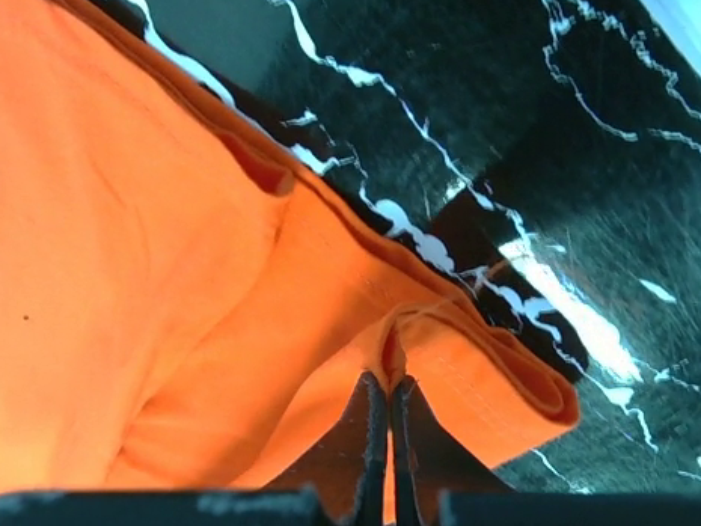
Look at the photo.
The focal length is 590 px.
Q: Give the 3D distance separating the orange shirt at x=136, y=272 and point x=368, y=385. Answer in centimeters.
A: 13.5
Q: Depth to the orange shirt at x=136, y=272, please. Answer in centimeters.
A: 23.0
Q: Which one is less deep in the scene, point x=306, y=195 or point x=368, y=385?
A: point x=368, y=385
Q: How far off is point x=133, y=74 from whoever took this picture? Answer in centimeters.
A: 17.9
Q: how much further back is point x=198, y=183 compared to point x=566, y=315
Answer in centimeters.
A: 2.7
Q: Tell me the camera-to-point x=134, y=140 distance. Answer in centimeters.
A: 19.5
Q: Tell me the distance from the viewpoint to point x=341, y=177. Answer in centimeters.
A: 17.1
